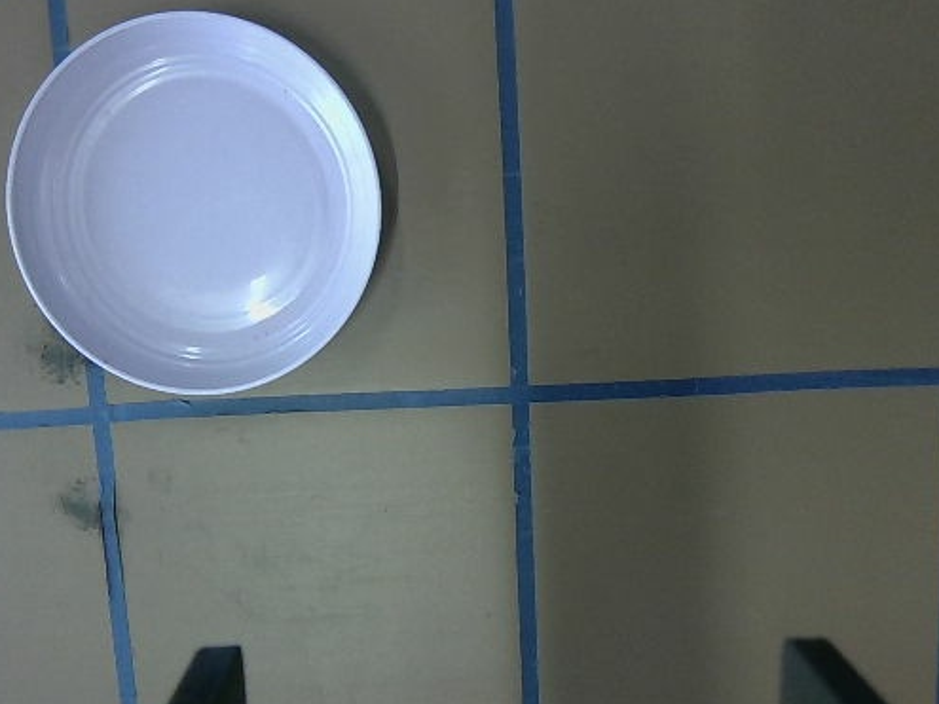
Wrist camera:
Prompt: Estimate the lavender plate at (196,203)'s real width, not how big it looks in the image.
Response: roughly 7.9 inches

